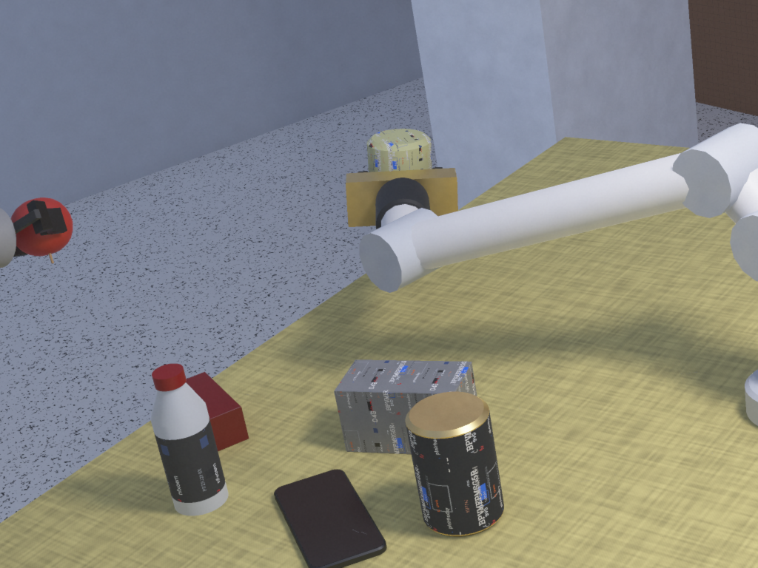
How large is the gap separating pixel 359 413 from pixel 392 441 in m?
0.04

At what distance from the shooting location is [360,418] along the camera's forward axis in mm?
1356

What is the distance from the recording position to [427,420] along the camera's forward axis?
1.20 m

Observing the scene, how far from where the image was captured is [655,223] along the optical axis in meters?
1.75

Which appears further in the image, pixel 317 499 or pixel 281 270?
pixel 281 270

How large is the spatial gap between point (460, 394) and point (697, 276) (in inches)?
19.31

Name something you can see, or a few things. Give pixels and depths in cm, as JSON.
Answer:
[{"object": "box", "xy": [390, 398], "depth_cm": 133.3}, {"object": "can", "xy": [455, 464], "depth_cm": 118.3}]

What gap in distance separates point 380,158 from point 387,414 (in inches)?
14.88

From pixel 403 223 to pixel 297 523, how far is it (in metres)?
0.33

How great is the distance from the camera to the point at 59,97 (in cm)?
449.7

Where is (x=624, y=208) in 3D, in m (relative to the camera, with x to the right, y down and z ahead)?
(0.228, -0.070, 1.283)

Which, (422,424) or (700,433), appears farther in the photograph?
(700,433)

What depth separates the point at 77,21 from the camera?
4.46 m

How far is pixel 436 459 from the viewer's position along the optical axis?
1185mm

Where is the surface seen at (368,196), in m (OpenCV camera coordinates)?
(-0.012, -0.099, 1.556)

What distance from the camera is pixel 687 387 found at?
1.38 meters

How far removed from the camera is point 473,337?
1.56 m

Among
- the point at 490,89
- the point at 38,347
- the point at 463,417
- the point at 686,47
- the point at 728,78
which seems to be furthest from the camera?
the point at 728,78
